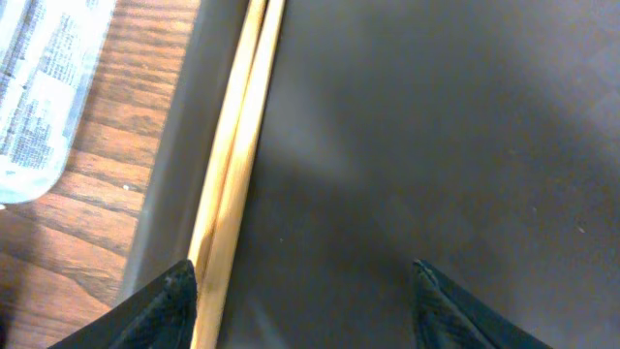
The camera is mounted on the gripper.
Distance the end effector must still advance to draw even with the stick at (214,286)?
7 mm.
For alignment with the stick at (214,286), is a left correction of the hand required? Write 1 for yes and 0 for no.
1
